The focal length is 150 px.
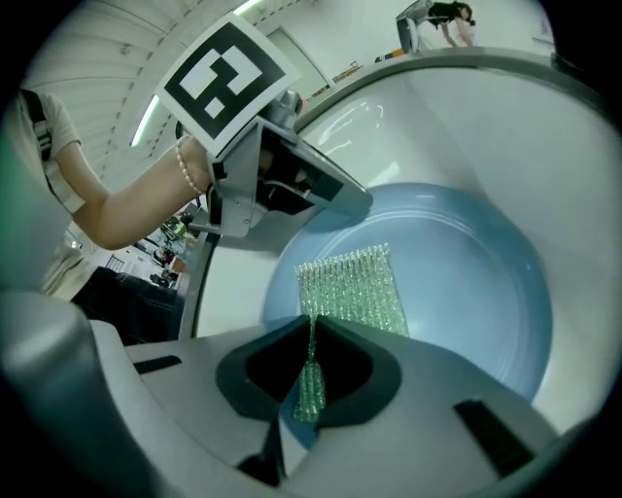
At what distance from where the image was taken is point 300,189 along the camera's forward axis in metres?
0.10

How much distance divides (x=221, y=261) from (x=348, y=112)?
0.822 ft

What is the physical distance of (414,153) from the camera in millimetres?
134

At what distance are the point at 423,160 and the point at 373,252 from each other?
0.13m

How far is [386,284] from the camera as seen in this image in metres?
0.11

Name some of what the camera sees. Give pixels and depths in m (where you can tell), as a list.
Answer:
- plate [466,281]
- scrubber [352,287]: 0.118 m

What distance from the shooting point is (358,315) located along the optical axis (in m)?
0.11

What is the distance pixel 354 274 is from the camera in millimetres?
119

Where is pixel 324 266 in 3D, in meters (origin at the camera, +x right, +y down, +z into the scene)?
(0.010, 0.018, 0.126)

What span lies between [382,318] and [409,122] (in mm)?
219

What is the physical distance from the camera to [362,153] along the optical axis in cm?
16.2

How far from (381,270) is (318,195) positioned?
81mm

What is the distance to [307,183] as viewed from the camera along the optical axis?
10.3cm

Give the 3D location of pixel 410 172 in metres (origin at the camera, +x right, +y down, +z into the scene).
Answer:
(0.114, -0.085, 0.142)

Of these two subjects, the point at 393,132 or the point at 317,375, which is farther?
the point at 393,132

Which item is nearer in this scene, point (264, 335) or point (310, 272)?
point (264, 335)

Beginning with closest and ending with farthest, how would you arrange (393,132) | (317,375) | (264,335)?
(264,335) → (317,375) → (393,132)

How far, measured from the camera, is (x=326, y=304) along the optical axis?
0.12 m
